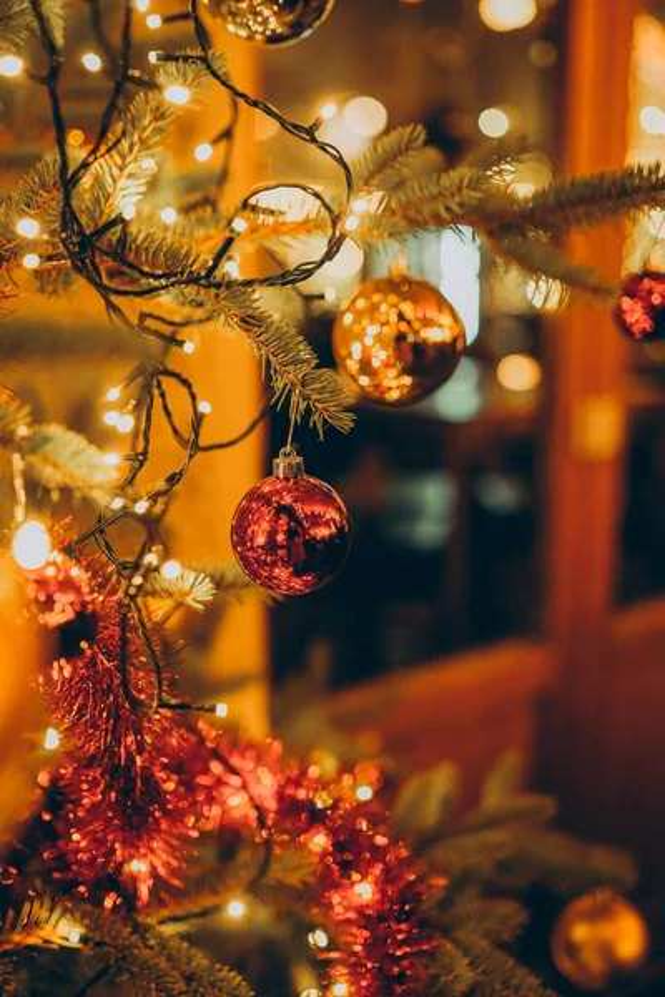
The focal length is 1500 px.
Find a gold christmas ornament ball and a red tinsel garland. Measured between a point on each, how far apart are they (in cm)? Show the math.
Gold christmas ornament ball: at (398, 339), depth ≈ 80.4 cm
Red tinsel garland: at (205, 791), depth ≈ 81.6 cm
Difference in the image plane ≈ 26.6 cm
Depth difference = 81.6 - 80.4 = 1.2 cm
Distance = sqrt(difference in the image plane^2 + depth difference^2) = sqrt(26.6^2 + 1.2^2) = 26.6 cm
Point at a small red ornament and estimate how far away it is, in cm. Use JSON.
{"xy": [291, 530], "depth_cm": 72.6}
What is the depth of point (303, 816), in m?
0.80
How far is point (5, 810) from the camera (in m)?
0.77
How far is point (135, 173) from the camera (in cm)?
74.5
